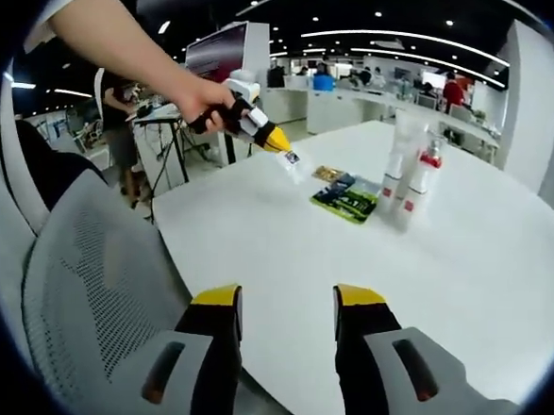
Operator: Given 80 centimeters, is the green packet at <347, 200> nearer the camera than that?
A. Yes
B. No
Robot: A. Yes
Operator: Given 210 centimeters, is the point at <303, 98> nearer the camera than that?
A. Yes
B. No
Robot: B. No
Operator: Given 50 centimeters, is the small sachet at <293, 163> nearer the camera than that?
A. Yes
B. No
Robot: A. Yes
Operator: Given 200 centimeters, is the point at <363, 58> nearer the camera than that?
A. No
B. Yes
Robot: A. No
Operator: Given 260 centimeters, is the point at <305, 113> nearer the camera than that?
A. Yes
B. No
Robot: B. No
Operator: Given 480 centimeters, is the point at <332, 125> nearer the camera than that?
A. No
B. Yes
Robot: B. Yes
